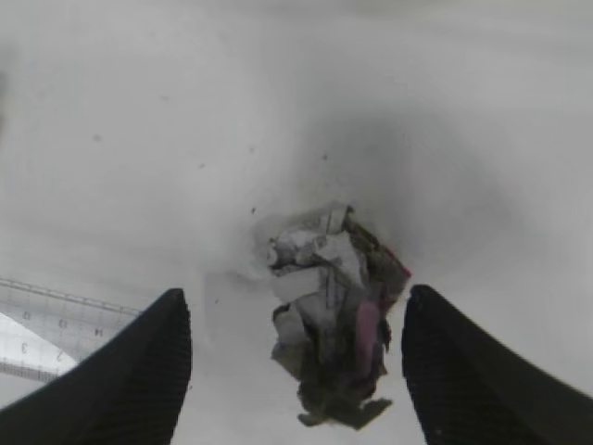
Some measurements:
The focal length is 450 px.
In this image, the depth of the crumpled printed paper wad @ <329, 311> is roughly 10.4 centimeters.
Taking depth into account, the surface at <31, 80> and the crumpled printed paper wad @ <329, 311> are 9.4 centimeters apart.
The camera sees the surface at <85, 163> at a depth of 12.2 centimeters.
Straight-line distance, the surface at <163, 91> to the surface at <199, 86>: 0.9 centimeters.
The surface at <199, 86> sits 11.5 centimeters from the camera.
